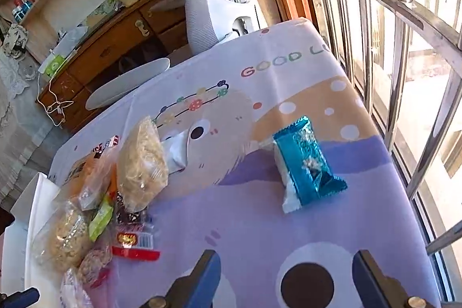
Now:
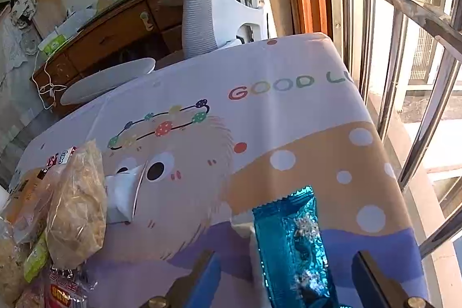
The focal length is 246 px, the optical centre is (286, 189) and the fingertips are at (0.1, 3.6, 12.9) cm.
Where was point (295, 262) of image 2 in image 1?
[303, 154]
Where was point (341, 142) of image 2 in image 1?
[325, 91]
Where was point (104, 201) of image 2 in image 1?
[164, 155]
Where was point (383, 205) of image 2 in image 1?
[356, 123]
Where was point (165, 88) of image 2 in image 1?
[187, 77]
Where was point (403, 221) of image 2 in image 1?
[371, 130]
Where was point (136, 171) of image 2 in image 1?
[183, 134]
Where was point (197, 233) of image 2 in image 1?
[237, 162]
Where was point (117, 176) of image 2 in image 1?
[167, 141]
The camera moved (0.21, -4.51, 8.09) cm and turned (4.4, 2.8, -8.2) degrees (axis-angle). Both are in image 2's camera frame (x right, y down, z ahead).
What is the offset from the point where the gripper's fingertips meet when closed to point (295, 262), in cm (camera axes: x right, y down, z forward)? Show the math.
Match in image 1: (303, 154)
Lens distortion: small
With the camera's turn undone = (303, 154) rotated by (-4.4, -2.8, 8.2) degrees = (294, 175)
Parallax in y = 175 − 262 = -87 px
Pixels from centre = 175 − 189 = -14 px
Depth = (focal length × move down − pixels from centre × move ahead) / parallax = (246 × (-4.51) − (-14) × 8.09) / (-87) = (-1109.46 − (-113.26)) / (-87) = -996.2 / (-87) = 11.5 cm
Right of the camera = (x − centre x) × depth / focal length = (295 − 286) × 11.5 / 246 = 0.4 cm
Down from the camera = (y − centre y) × depth / focal length = (262 − 189) × 11.5 / 246 = 3.4 cm
From the fingertips = (right, down, depth) − fingertips = (0.4, 3.4, 11.5) − (0.1, 3.6, 12.9) = (0.3, -0.2, -1.4) cm
Between the fingers? yes
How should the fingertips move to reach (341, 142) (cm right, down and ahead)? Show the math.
Match in image 1: (325, 91)
Lens distortion: too large to triangulate
Depth by eye ≈ 17.2 cm
Right of the camera ≈ 4.0 cm
Down from the camera ≈ -3.4 cm
From the fingertips = (right, down, depth) − fingertips = (4.0, -3.4, 17.2) − (0.1, 3.6, 12.9) = (3.9, -7.0, 4.3) cm
Between the fingers? no
